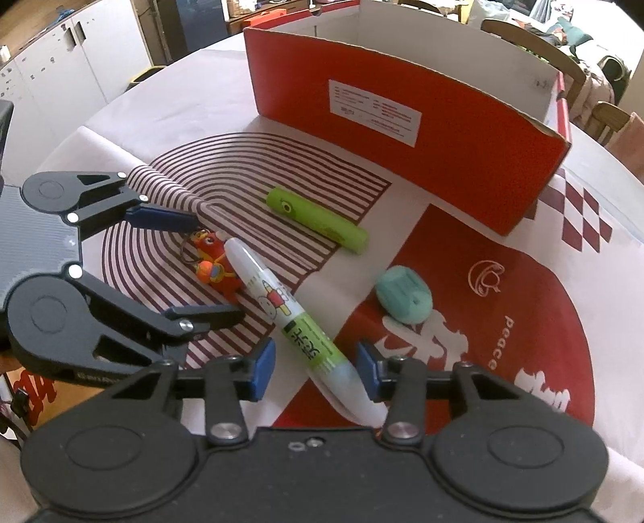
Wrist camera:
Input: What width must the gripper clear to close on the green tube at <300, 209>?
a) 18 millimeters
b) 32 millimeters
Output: a
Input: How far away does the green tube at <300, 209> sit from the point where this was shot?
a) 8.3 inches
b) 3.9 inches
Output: a
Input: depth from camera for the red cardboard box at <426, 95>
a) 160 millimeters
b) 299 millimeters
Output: a
